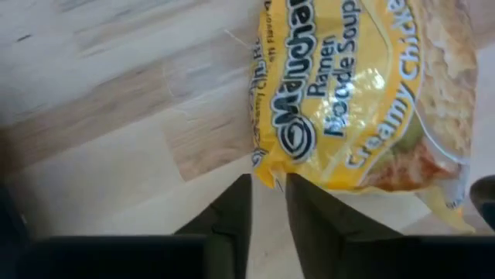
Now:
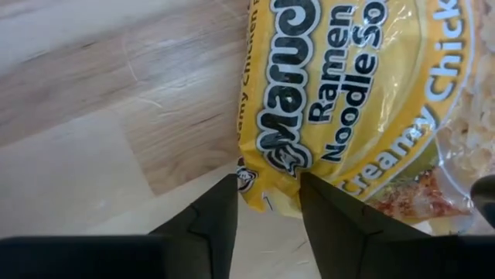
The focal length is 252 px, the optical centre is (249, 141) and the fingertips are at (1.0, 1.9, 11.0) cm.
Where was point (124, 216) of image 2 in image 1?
[160, 197]
